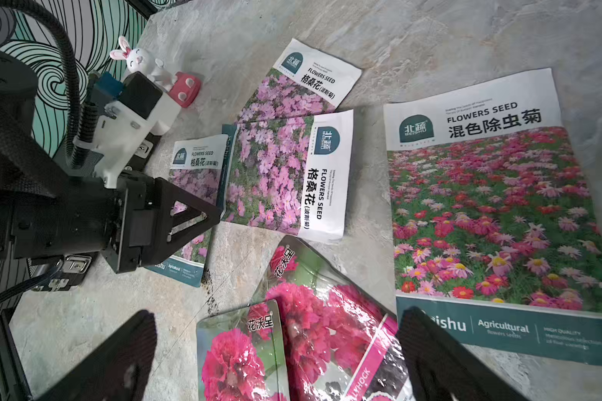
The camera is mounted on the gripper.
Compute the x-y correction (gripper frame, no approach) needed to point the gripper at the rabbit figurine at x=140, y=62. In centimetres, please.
left by 19.9 / up by 5.7
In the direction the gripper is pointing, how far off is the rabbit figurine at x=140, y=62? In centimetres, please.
35.1
